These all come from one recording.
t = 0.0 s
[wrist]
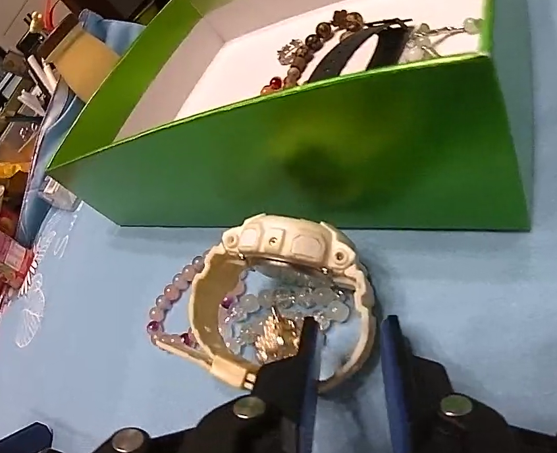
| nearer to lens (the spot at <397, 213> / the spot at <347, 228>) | spot at <397, 213> |
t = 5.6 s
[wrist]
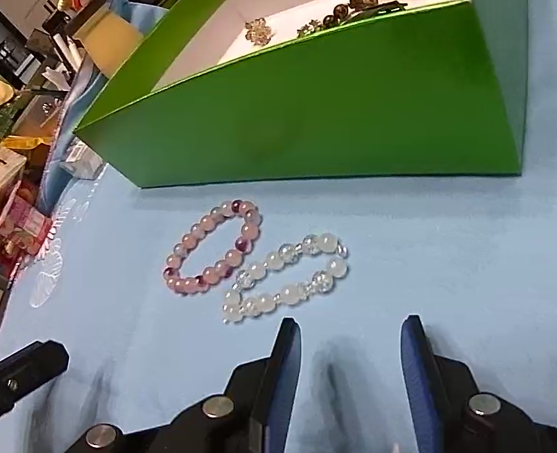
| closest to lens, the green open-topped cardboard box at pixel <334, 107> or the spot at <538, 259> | spot at <538, 259> |
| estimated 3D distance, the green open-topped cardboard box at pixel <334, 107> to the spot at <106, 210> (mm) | 262 |
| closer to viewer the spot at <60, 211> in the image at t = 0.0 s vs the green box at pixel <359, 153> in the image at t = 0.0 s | green box at pixel <359, 153> in the image at t = 0.0 s |
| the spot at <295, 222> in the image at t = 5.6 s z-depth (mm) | 184 |
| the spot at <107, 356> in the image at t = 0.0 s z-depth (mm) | 221 |
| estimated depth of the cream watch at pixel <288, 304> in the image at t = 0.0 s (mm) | 149 |
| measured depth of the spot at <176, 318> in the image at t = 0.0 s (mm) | 199 |
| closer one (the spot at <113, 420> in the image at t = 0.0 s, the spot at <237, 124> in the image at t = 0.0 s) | spot at <237, 124> in the image at t = 0.0 s |
